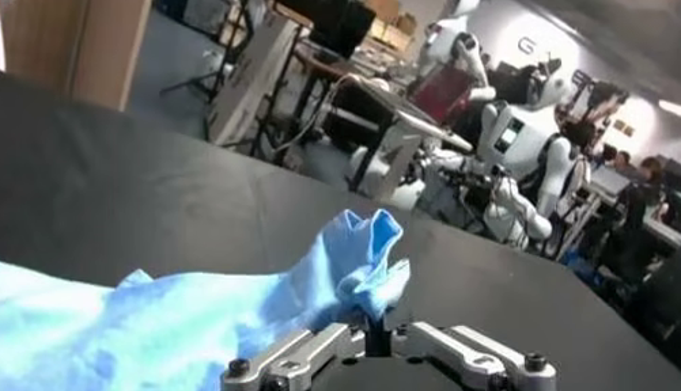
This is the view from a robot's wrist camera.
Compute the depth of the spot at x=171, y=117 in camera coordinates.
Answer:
2.97 meters
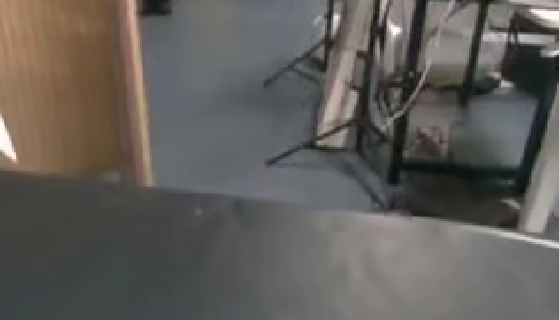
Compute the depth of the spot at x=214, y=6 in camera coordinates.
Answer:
5.35 meters
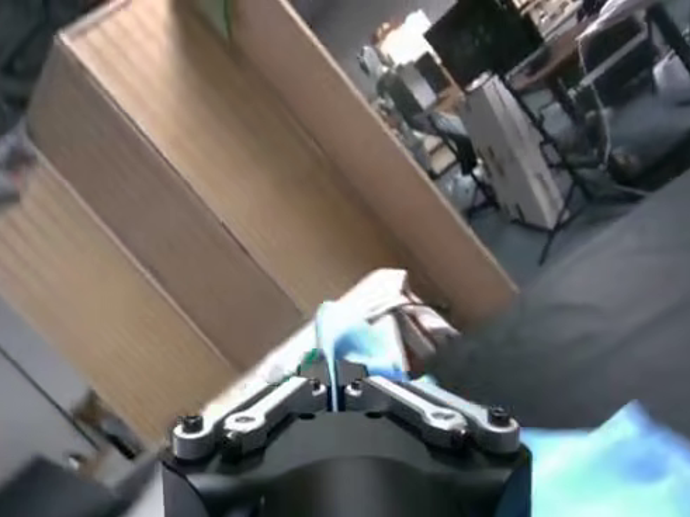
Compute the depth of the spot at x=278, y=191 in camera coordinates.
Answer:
1.84 meters
